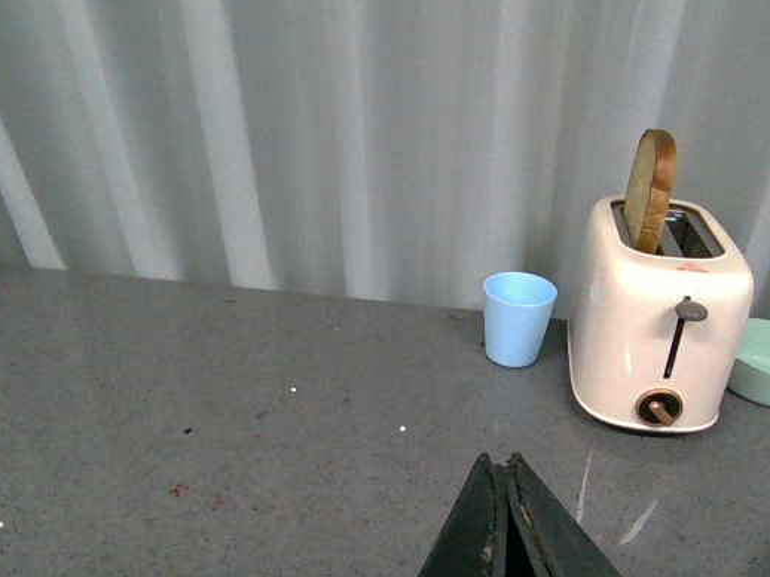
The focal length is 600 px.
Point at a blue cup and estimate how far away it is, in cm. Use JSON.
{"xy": [525, 308], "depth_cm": 58.7}
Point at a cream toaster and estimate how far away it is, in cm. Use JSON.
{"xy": [654, 327], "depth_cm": 48.0}
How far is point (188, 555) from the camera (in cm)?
41.5
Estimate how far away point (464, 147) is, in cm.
65.3
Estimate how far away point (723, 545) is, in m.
0.444
